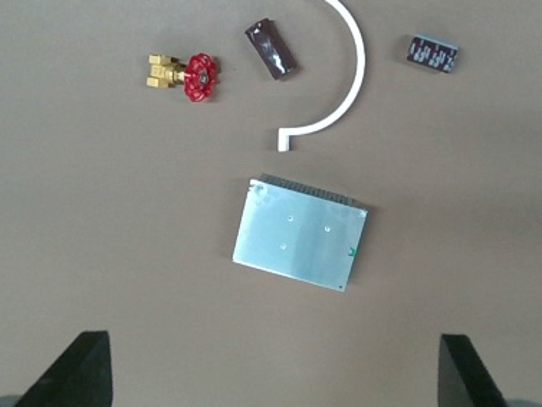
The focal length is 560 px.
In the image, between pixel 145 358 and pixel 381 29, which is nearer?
pixel 381 29

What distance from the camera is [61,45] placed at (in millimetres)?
638

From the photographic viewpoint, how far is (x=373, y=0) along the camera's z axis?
0.570 metres

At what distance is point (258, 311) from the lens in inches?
27.19

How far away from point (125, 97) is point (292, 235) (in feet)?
0.812

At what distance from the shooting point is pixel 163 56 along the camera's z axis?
603mm

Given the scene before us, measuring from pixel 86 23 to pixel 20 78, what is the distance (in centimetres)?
10.5

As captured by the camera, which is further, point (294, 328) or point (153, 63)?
point (294, 328)

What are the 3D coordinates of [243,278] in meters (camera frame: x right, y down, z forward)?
(-0.032, 0.088, 0.682)

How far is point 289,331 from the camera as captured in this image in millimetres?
691

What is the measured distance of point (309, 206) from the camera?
0.604 metres

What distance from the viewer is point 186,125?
2.103 feet

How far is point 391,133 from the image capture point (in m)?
0.606

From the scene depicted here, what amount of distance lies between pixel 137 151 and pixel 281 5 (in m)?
0.237

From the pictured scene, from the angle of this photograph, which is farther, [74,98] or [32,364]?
[32,364]

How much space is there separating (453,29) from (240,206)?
0.308 meters

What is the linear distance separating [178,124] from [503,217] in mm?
383

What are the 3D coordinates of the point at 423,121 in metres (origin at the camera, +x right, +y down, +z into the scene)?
(0.167, -0.090, 0.596)

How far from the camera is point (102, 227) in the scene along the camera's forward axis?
0.692 m

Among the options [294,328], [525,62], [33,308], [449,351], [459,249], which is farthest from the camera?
[33,308]

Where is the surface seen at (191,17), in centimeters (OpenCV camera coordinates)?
(-8.7, -20.5, 60.5)

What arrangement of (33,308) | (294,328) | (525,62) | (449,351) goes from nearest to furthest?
(449,351) < (525,62) < (294,328) < (33,308)

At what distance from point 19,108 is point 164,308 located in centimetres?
29.5
